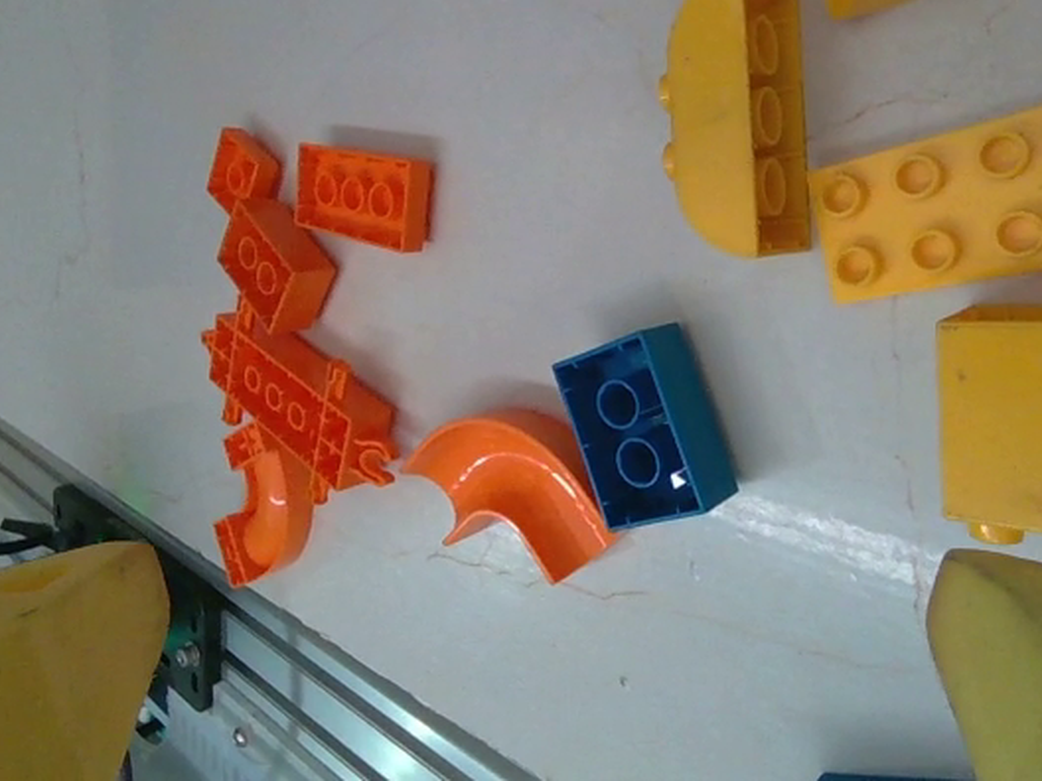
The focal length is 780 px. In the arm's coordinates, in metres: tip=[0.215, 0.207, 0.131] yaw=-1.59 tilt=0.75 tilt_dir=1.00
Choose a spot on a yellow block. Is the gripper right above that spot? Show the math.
Yellow block: pixel (731, 89)
Going straight down, the gripper lands at: (855, 409)
Error right in the picture ≈ -0.018 m
Error up in the picture ≈ 0.073 m
Picture right, in the arm's axes = (cos(yaw), sin(yaw)) = (cos(-1.59), sin(-1.59)) = (-0.019, -1.000)
Picture up, in the arm's axes = (-sin(yaw), cos(yaw)) = (1.000, -0.019)
Move = error right * picture right + error up * picture up = -0.018 * (-0.019, -1.000) + 0.073 * (1.000, -0.019) = (0.073, 0.017) m
Target = tip + move = (0.215, 0.207) + (0.073, 0.017) = (0.288, 0.224) m
Length of the move = sqrt(0.073^2 + 0.017^2) = 0.075 m
Lined up (within 0.02 m)? 0.075 >= 0.02, so no
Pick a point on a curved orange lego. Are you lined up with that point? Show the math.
Curved orange lego: pixel (508, 464)
Going straight down, the gripper lands at: (855, 409)
Error right in the picture ≈ -0.103 m
Error up in the picture ≈ -0.032 m
Picture right, in the arm's axes = (cos(yaw), sin(yaw)) = (cos(-1.59), sin(-1.59)) = (-0.019, -1.000)
Picture up, in the arm's axes = (-sin(yaw), cos(yaw)) = (1.000, -0.019)
Move = error right * picture right + error up * picture up = -0.103 * (-0.019, -1.000) + (-0.032) * (1.000, -0.019) = (-0.030, 0.104) m
Target = tip + move = (0.215, 0.207) + (-0.030, 0.104) = (0.185, 0.311) m
Length of the move = sqrt((-0.030)^2 + 0.104^2) = 0.108 m
Lined up (within 0.02 m)? 0.108 >= 0.02, so no
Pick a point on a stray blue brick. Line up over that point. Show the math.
Stray blue brick: pixel (634, 395)
Going straight down, the gripper lands at: (855, 409)
Error right in the picture ≈ -0.049 m
Error up in the picture ≈ 0.000 m
Picture right, in the arm's axes = (cos(yaw), sin(yaw)) = (cos(-1.59), sin(-1.59)) = (-0.019, -1.000)
Picture up, in the arm's axes = (-sin(yaw), cos(yaw)) = (1.000, -0.019)
Move = error right * picture right + error up * picture up = -0.049 * (-0.019, -1.000) + 0.000 * (1.000, -0.019) = (0.001, 0.049) m
Target = tip + move = (0.215, 0.207) + (0.001, 0.049) = (0.216, 0.256) m
Length of the move = sqrt(0.001^2 + 0.049^2) = 0.049 m
Lined up before moving (within 0.02 m)? 0.049 >= 0.02, so no
